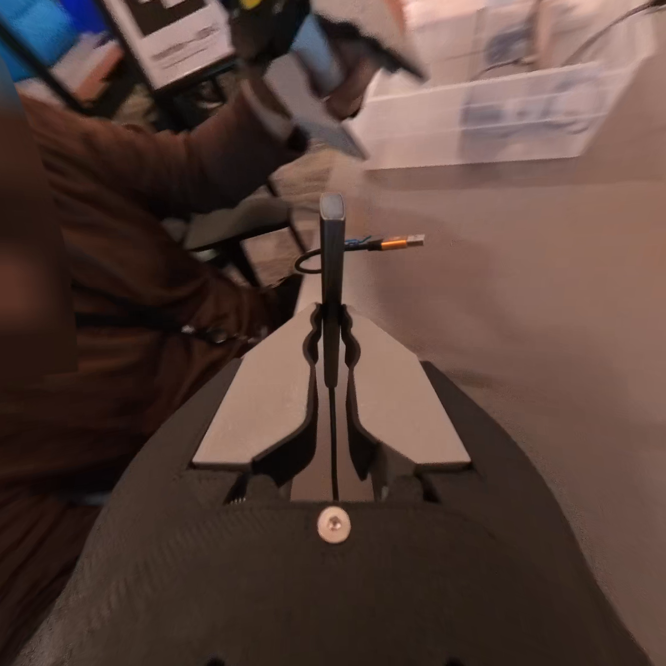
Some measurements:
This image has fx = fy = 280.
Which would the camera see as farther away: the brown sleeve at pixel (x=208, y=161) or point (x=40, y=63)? point (x=40, y=63)
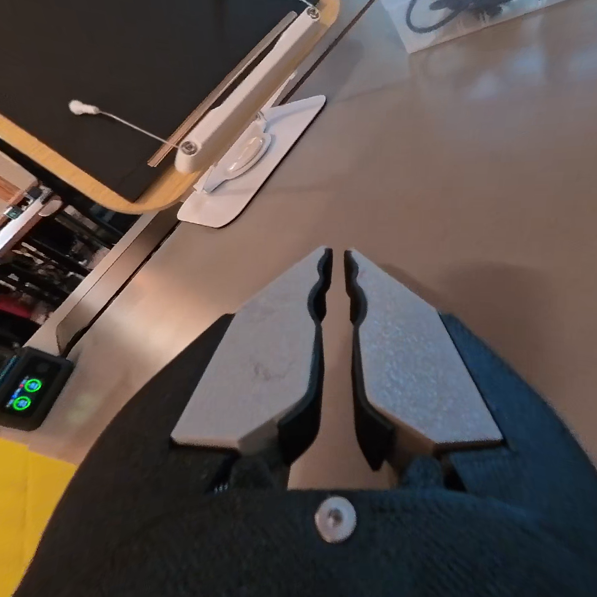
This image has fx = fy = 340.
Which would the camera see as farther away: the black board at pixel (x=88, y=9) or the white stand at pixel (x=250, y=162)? the white stand
